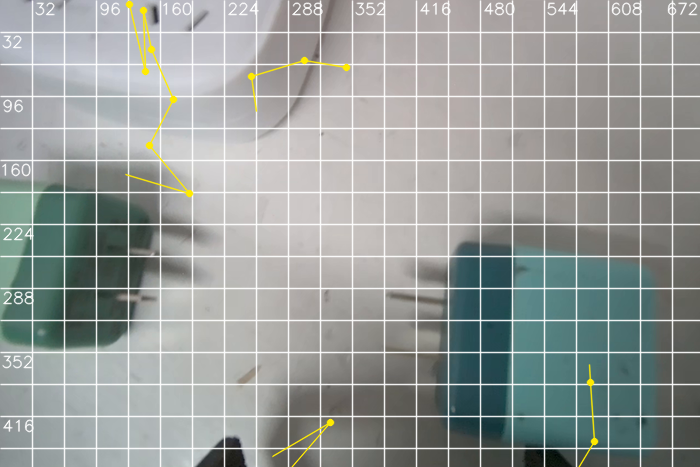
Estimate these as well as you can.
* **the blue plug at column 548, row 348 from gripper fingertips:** 49 millimetres.
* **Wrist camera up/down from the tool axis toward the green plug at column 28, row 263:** Up.
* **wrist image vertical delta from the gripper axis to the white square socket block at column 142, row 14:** Up by 94 millimetres.
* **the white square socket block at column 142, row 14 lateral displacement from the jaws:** Left by 65 millimetres.
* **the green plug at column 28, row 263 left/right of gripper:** Left.
